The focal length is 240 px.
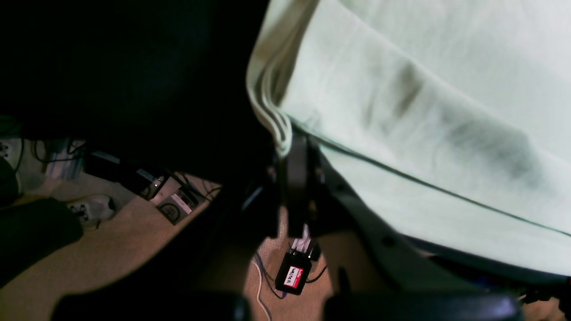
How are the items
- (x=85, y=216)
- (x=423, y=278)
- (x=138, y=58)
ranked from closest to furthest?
1. (x=423, y=278)
2. (x=138, y=58)
3. (x=85, y=216)

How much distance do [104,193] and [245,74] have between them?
959 millimetres

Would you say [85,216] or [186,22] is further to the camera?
[85,216]

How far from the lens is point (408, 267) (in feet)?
0.186

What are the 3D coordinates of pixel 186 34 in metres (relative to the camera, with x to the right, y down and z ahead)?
(-0.058, -0.072, 0.135)

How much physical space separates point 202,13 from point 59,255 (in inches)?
44.79

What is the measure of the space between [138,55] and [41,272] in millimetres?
1177

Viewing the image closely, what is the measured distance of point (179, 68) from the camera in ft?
0.447

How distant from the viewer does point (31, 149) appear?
2.369 ft

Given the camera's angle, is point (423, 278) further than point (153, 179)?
No

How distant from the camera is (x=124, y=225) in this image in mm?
873

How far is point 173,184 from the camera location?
2.830ft

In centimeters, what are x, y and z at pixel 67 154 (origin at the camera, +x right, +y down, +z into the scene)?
(-68.4, -2.5, 73.7)

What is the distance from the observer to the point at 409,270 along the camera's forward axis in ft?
0.183

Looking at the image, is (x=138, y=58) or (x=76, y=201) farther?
(x=76, y=201)

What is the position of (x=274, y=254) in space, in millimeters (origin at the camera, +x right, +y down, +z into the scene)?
(-62, 372, 982)

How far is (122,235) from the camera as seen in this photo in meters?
0.876

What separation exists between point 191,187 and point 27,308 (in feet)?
2.454

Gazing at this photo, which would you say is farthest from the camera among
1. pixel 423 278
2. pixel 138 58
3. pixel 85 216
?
pixel 85 216

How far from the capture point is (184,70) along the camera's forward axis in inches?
5.39

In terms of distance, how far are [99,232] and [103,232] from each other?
1.4 centimetres

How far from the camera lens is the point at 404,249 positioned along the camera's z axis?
0.062 m

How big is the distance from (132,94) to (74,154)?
849mm
